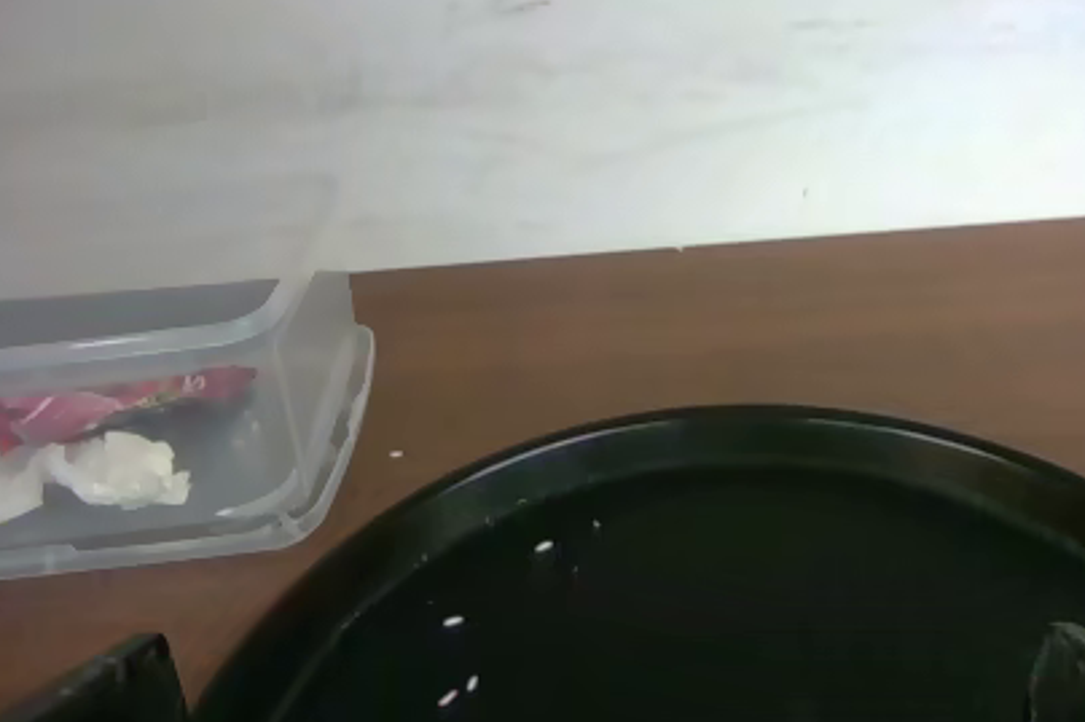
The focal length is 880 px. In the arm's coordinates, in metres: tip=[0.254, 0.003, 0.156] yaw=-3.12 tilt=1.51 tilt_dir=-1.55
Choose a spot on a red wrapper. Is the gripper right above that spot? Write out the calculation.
Red wrapper: pixel (28, 420)
Going straight down, the gripper lands: below the image
Offset right in the image: about -0.262 m
Offset up in the image: about 0.249 m
Image right, in the arm's axes = (cos(yaw), sin(yaw)) = (cos(-3.12), sin(-3.12)) = (-1.000, -0.022)
Image up, in the arm's axes = (-sin(yaw), cos(yaw)) = (0.022, -1.000)
Move = offset right * image right + offset up * image up = -0.262 * (-1.000, -0.022) + 0.249 * (0.022, -1.000) = (0.267, -0.243) m
Target = tip + move = (0.254, 0.003) + (0.267, -0.243) = (0.521, -0.240) m
Length of the move = sqrt(0.267^2 + (-0.243)^2) = 0.361 m
Lined up (within 0.02 m)? 0.361 >= 0.02, so no
